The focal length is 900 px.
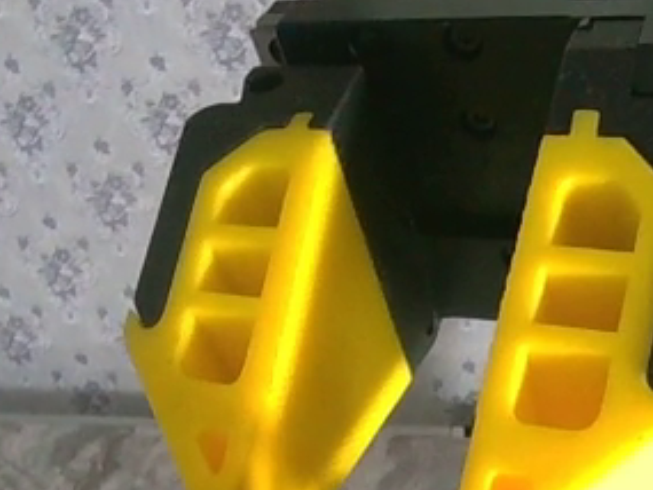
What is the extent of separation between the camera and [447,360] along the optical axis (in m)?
0.757

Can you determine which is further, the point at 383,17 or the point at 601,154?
the point at 383,17

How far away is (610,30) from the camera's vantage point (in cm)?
12.7

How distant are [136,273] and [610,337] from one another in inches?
28.02

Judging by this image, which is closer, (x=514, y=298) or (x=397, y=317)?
(x=514, y=298)

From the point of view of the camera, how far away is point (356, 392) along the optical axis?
145mm

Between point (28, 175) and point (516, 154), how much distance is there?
0.677 metres

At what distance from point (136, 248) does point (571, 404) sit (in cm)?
69.5

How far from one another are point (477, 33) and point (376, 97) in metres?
0.022

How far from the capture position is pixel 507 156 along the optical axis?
151 millimetres

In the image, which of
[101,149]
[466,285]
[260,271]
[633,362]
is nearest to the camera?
[633,362]

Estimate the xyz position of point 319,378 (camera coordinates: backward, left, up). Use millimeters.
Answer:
(-132, 1, -20)

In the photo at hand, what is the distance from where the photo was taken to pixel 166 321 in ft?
0.426

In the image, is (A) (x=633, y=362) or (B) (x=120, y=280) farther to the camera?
(B) (x=120, y=280)

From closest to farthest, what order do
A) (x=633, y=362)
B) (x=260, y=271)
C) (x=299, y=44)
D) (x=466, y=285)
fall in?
(x=633, y=362) → (x=260, y=271) → (x=299, y=44) → (x=466, y=285)

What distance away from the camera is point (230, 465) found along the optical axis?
0.117m

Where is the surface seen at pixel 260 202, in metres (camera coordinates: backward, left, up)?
(-0.139, 0.010, 0.006)

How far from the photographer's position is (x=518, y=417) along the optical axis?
0.105 meters

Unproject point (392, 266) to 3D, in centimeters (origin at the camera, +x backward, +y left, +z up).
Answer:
(-15.9, -1.2, -0.4)

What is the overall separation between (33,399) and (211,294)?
2.579 ft

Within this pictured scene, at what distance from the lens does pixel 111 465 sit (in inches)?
27.27

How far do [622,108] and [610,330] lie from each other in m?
0.030

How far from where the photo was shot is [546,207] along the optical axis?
0.115 meters
